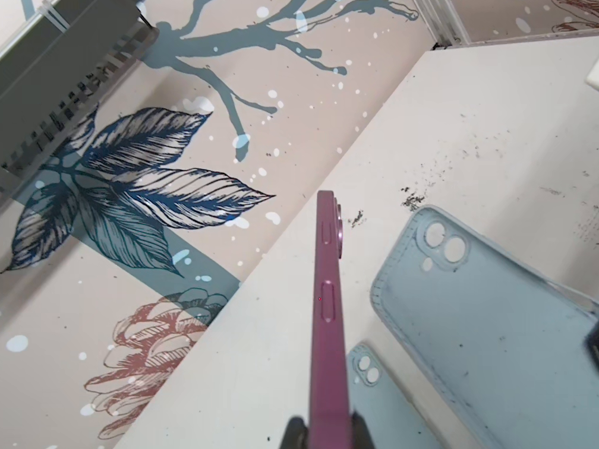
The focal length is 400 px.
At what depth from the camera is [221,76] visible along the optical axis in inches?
23.78

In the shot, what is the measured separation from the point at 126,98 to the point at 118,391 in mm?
417

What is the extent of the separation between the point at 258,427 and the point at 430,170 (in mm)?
366

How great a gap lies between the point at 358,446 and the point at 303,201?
2.077ft

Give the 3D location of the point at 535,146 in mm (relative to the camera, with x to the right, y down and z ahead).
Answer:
(266, -82, 433)

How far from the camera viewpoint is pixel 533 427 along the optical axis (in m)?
0.172

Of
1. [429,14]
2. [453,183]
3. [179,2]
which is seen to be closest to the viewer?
[453,183]

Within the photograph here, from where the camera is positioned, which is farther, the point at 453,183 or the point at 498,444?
the point at 453,183

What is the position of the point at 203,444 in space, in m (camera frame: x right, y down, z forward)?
(-0.118, 0.256, 0.523)

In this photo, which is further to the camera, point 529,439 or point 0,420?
point 0,420

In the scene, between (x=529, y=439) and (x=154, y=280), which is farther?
(x=154, y=280)

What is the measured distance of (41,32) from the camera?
45.1 centimetres

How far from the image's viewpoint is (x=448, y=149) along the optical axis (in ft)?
1.727

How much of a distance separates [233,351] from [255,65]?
1.324 feet

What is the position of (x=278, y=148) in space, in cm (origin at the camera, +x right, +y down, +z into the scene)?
(-3.3, -12.1, 67.0)

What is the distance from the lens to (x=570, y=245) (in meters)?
0.347

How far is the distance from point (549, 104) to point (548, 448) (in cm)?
40.9

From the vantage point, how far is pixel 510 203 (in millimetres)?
415

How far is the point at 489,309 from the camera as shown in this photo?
200 mm

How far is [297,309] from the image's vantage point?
54.9 centimetres

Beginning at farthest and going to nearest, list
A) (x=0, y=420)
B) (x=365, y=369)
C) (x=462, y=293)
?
(x=0, y=420)
(x=365, y=369)
(x=462, y=293)

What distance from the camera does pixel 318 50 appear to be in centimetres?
65.3

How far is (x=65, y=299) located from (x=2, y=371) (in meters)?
0.116
